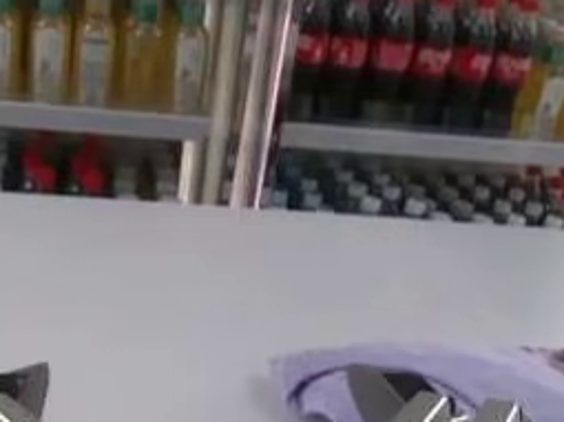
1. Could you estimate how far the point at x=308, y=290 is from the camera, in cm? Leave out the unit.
53.5
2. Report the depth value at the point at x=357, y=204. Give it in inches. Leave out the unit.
51.0
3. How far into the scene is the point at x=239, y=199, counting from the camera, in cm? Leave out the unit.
110.0
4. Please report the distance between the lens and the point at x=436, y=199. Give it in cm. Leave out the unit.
145.6
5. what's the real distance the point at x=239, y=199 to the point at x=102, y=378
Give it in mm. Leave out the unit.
715
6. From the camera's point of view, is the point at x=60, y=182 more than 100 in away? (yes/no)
No.
